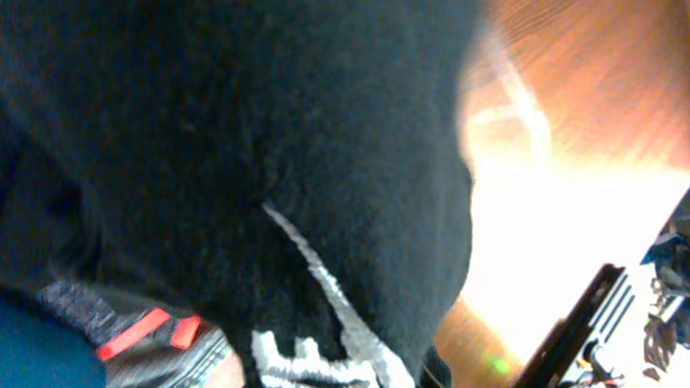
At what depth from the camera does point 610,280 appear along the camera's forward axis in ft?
1.508

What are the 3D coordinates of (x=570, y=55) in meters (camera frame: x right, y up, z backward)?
(0.256, 0.157, -0.393)

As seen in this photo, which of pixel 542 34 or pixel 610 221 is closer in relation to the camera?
pixel 542 34

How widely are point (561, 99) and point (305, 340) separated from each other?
0.432m

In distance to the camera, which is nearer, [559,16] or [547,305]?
[559,16]

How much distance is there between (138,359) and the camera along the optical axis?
0.544 feet

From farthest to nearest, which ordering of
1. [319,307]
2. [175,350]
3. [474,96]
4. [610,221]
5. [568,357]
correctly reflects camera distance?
1. [610,221]
2. [568,357]
3. [474,96]
4. [175,350]
5. [319,307]

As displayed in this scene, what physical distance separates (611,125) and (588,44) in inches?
4.37

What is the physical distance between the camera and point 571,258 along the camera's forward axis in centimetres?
42.8

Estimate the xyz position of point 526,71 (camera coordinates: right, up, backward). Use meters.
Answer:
(0.188, 0.127, -0.362)

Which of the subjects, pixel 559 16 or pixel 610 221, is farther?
pixel 610 221

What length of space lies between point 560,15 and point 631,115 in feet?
0.638

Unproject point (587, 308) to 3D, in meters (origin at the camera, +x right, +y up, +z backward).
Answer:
(0.312, -0.147, -0.445)

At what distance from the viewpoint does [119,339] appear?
0.156 m

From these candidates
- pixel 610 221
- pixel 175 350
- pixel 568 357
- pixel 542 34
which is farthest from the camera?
pixel 610 221

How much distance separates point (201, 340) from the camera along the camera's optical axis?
0.576 feet

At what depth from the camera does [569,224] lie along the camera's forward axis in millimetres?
421

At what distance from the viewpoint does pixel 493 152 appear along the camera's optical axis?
13.71 inches

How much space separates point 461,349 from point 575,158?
0.263 m

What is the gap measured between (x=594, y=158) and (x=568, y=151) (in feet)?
0.186

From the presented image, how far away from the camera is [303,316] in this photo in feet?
0.260

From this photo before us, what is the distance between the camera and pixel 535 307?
0.404 metres

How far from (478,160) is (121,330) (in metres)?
0.308
